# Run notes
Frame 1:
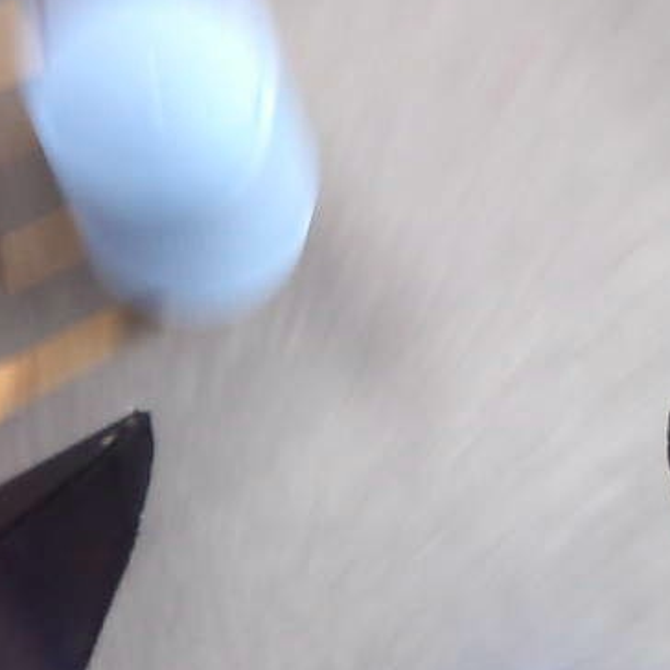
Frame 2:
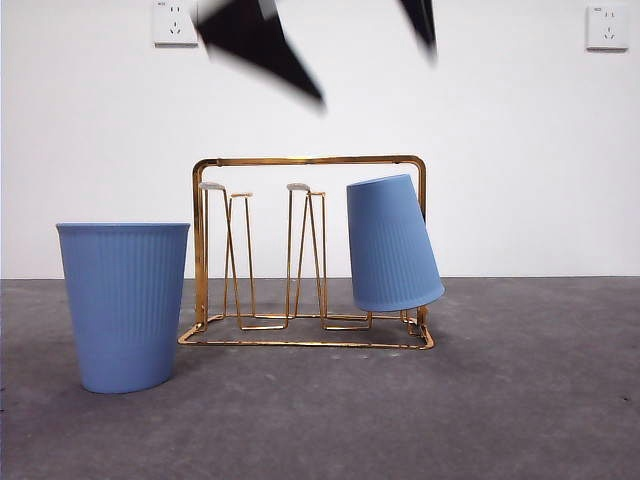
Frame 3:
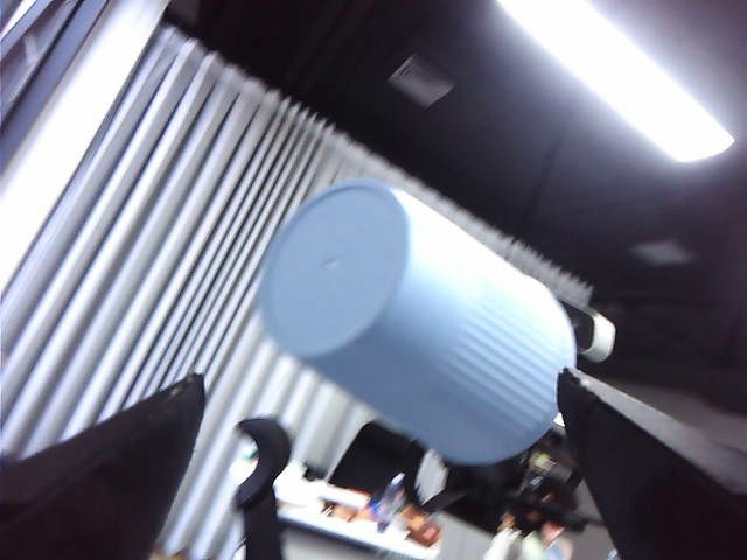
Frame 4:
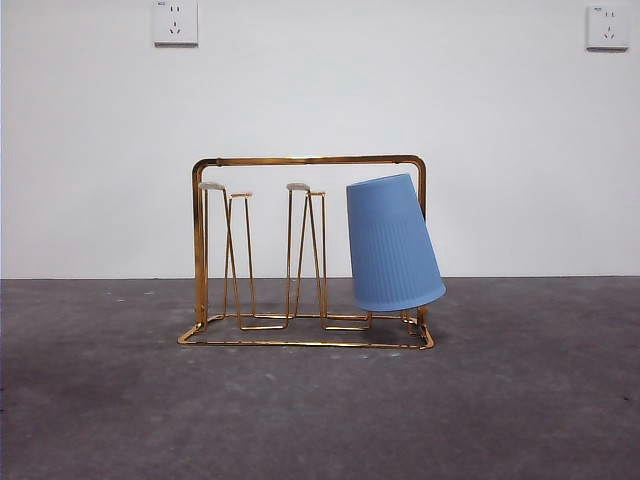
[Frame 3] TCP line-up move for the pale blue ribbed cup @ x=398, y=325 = right: 0.4 cm, up: 1.2 cm
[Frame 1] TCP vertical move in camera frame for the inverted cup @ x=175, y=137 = up
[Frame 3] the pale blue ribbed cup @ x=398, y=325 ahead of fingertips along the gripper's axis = 1.1 cm
